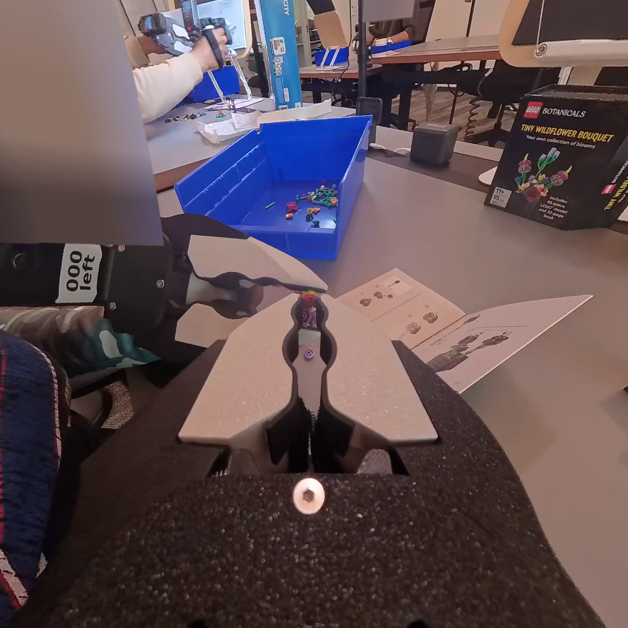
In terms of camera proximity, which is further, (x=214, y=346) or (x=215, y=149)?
(x=215, y=149)

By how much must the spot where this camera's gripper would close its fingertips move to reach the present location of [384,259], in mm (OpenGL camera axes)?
(94, 63, -200)

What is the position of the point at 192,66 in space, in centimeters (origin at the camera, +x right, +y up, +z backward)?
(-35.8, 73.0, -77.8)

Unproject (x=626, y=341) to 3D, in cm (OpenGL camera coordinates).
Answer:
(27.1, -2.4, -22.9)

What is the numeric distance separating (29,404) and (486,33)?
5.440m

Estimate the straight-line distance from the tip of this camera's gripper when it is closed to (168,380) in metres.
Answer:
0.183

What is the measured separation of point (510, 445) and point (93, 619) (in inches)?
9.12

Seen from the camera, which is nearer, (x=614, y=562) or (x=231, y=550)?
(x=231, y=550)

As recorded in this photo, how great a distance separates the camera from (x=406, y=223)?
39.6cm

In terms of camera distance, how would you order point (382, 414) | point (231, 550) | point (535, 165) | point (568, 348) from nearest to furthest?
point (231, 550), point (382, 414), point (568, 348), point (535, 165)

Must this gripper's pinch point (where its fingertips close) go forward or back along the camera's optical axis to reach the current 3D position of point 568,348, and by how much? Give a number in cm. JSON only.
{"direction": "forward", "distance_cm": 8.5}

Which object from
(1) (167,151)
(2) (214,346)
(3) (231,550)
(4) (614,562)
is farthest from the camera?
(1) (167,151)

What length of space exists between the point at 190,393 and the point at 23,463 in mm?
164

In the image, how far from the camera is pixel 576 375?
0.214 meters

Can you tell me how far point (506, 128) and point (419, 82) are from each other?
47.66 inches

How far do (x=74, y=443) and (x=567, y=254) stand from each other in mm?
522

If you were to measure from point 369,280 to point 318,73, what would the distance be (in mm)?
2675

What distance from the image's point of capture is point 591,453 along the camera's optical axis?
0.582 feet

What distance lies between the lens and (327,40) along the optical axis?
2.234 m

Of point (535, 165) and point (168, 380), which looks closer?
point (168, 380)

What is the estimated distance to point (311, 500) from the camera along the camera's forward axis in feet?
0.175

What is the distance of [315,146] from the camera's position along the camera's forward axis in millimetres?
501

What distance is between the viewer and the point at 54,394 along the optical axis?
0.606 feet

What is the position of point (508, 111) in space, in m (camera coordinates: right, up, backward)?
(1.837, 1.917, -2.493)

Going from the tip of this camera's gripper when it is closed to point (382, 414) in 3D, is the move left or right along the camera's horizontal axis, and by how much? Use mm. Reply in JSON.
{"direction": "right", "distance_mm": 20}

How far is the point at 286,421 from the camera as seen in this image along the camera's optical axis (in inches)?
2.76

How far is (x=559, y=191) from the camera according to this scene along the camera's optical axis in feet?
1.074
